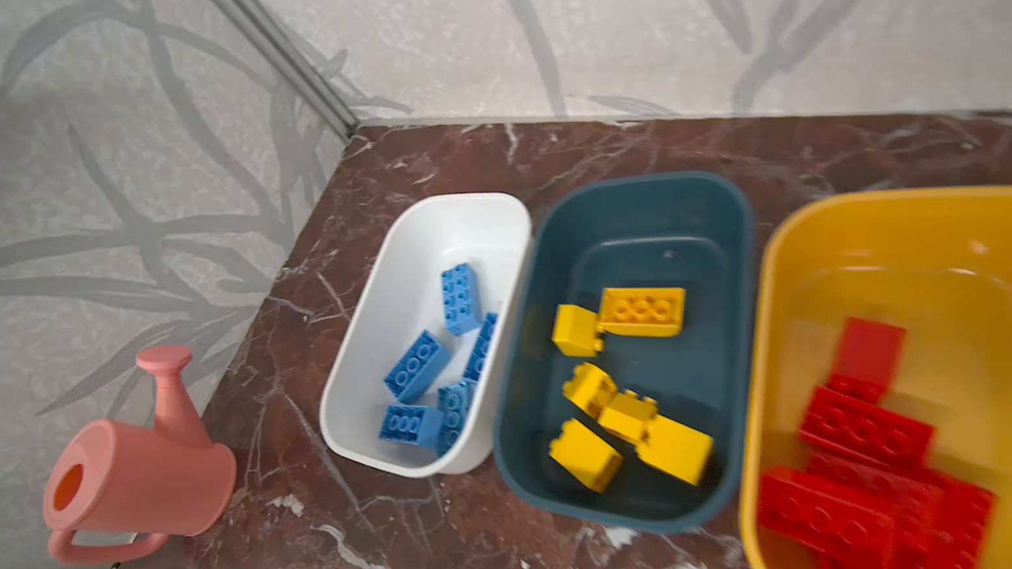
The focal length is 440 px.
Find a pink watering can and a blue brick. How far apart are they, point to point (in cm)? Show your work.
Pink watering can: pixel (134, 480), depth ≈ 41.0 cm
Blue brick: pixel (423, 361), depth ≈ 42.7 cm
Difference across the image ≈ 28.5 cm
Depth difference = 42.7 - 41.0 = 1.7 cm
Total distance = √(difference across the image² + depth difference²) = √(28.5² + 1.7²) = 28.6 cm
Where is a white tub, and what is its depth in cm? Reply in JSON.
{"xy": [471, 229], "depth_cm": 45.6}
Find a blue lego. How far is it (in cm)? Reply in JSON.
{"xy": [410, 423], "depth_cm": 38.6}
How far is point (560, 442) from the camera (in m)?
0.328
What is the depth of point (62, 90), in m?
0.465
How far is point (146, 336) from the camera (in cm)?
56.8
